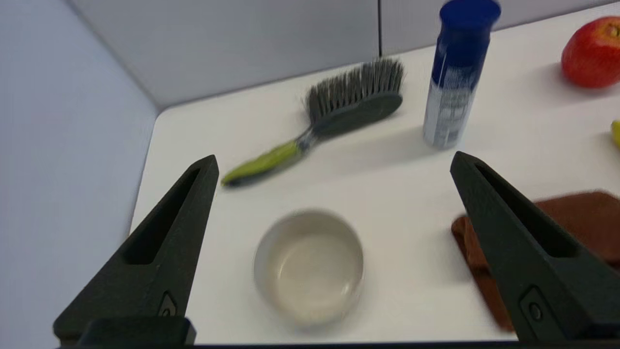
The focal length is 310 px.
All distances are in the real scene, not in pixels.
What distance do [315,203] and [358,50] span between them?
0.278 meters

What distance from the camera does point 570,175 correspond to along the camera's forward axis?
0.356 m

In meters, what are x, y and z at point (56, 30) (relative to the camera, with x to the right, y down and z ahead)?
(-0.322, -0.185, 0.387)

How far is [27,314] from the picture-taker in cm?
30.5

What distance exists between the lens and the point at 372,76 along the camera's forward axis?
439 mm

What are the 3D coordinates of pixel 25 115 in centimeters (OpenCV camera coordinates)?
(-31.0, -6.8, 33.1)

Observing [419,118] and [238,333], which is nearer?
[238,333]

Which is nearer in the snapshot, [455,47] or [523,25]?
[455,47]

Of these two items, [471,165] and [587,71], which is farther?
[587,71]

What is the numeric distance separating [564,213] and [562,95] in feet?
0.688

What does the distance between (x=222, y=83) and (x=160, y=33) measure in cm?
12.0

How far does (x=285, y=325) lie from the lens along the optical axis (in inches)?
13.11

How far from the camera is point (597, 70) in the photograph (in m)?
0.380

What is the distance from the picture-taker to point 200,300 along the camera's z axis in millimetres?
367

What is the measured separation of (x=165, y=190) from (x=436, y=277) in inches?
15.38

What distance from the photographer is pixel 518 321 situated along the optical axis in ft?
0.274

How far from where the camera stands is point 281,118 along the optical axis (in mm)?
503

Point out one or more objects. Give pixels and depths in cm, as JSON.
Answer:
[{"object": "brush", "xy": [339, 114], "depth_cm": 42.5}, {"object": "bowl", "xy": [310, 266], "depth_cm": 35.6}]
